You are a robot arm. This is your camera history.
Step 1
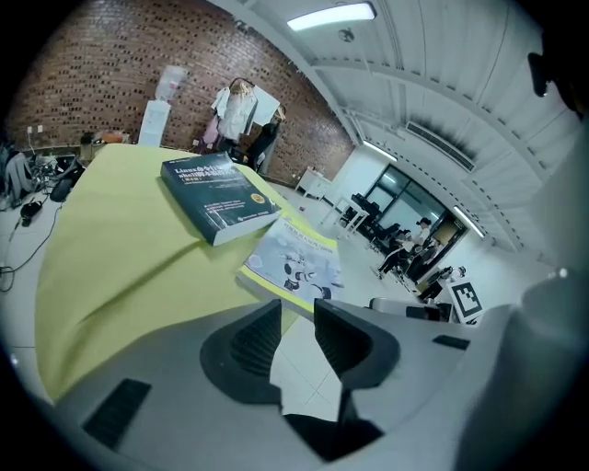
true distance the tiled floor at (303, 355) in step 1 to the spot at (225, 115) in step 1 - 2.83 meters
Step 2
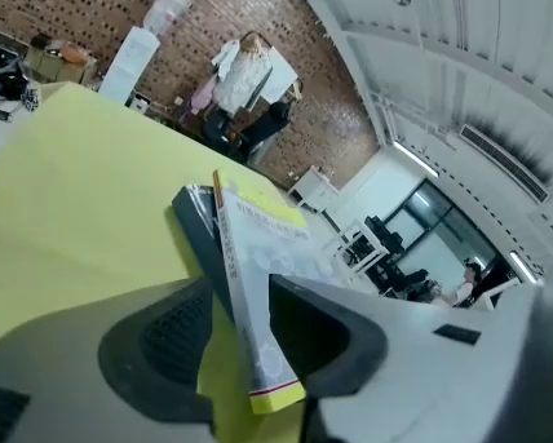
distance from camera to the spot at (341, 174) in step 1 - 4.84 meters
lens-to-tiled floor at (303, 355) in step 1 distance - 0.83 meters
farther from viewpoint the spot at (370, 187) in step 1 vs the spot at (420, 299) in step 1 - the spot at (370, 187) in step 1
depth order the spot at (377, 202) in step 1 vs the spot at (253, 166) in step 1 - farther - the spot at (377, 202) in step 1
